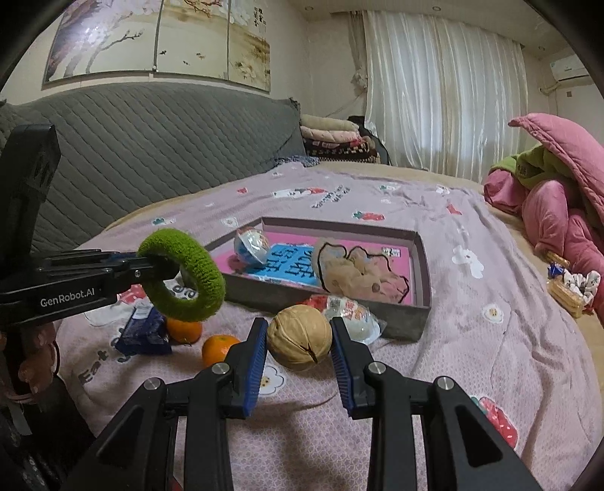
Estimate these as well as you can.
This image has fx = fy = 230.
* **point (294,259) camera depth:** 34.0 centimeters.
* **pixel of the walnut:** (300,336)
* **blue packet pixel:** (145,332)
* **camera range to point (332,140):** 178.0 centimeters.
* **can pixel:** No can in view.
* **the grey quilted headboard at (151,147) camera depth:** 67.4 centimeters.
